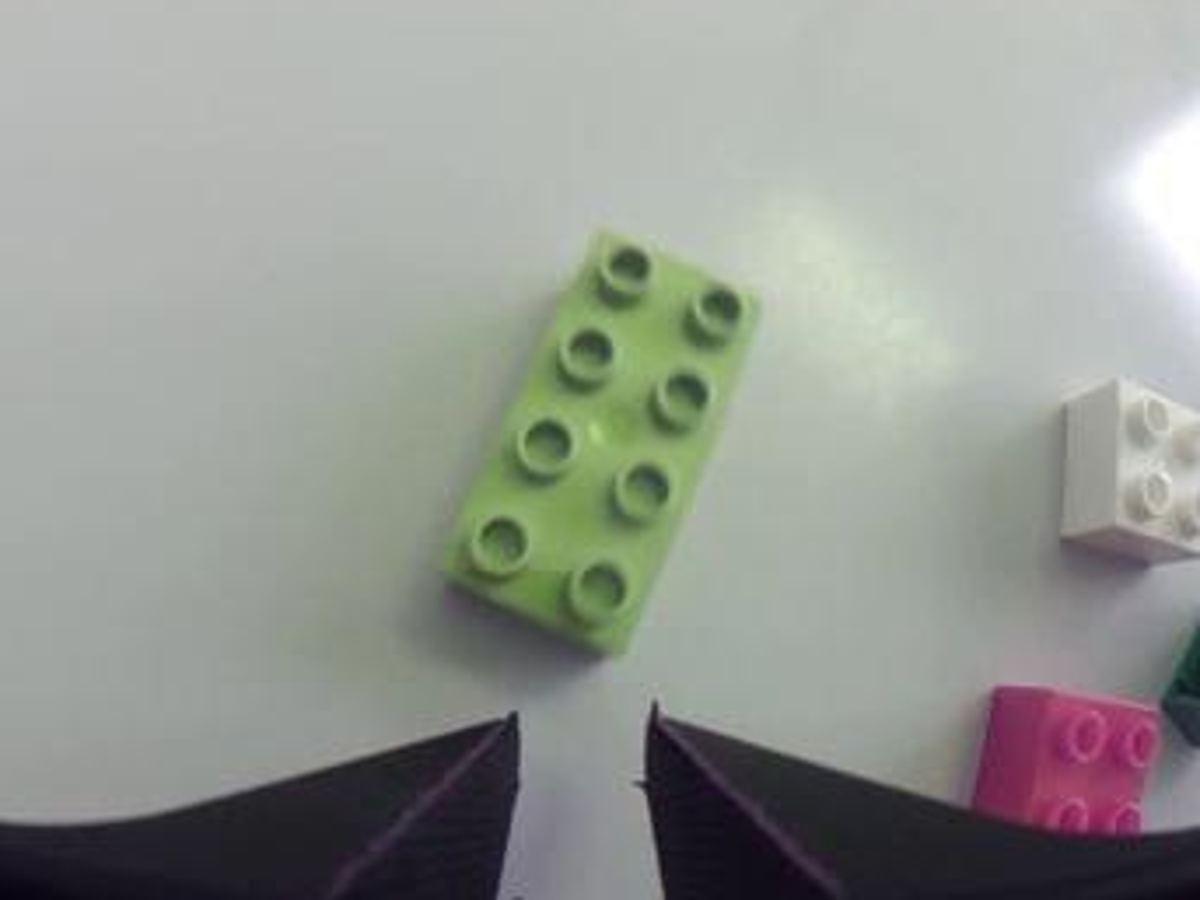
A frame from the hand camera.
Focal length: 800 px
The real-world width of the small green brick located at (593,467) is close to 3.1cm.
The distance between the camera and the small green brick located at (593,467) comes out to 12.1cm.
